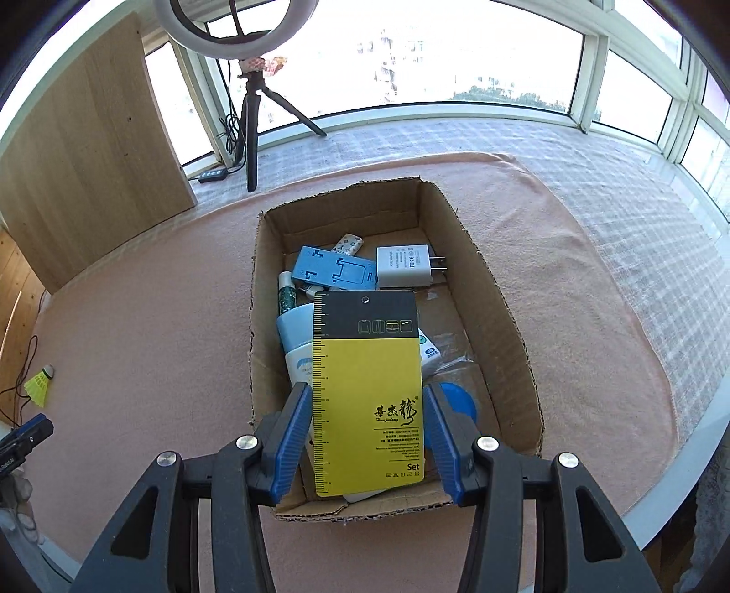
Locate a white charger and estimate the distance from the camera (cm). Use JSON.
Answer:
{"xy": [404, 267], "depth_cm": 23.6}

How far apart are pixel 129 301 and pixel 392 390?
405 mm

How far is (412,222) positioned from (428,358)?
0.533 ft

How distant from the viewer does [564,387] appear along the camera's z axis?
7.83 inches

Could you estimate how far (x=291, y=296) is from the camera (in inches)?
9.65

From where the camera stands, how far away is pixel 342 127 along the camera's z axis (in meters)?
0.461

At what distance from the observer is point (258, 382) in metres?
0.172

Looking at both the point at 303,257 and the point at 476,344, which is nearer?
the point at 476,344

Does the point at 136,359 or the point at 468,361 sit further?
the point at 136,359

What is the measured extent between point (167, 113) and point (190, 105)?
0.184ft

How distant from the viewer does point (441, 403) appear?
0.326 ft

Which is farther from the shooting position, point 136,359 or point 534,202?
point 534,202

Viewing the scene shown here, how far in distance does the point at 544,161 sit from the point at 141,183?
0.711m

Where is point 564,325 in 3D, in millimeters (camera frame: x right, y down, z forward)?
(194, 9, 227)

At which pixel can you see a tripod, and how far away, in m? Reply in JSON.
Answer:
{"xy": [248, 91], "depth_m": 0.297}

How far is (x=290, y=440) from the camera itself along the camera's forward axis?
83 millimetres

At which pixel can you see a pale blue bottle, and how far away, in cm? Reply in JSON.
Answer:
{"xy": [297, 342], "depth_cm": 19.1}

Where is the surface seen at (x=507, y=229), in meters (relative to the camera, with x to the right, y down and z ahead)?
(0.166, -0.104, 0.292)

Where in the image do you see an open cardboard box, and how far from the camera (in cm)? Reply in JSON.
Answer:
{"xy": [493, 283], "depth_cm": 18.3}

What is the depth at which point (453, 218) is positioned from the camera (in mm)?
220

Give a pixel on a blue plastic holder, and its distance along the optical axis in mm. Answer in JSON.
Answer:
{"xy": [335, 269], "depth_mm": 254}

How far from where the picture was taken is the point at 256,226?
0.332 m
